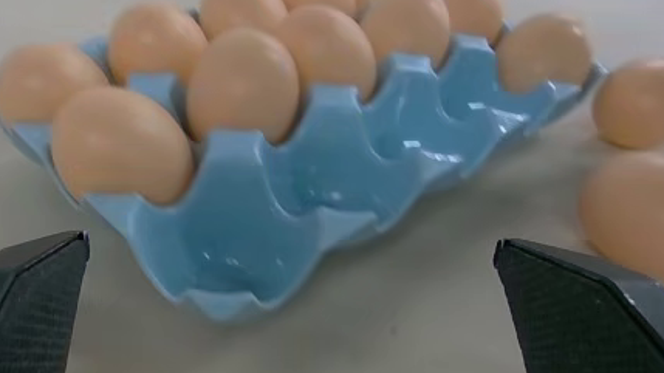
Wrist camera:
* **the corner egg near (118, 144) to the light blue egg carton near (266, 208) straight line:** 0.05 metres.
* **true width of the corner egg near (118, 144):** 0.04 metres.
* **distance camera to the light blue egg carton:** 0.18 metres.
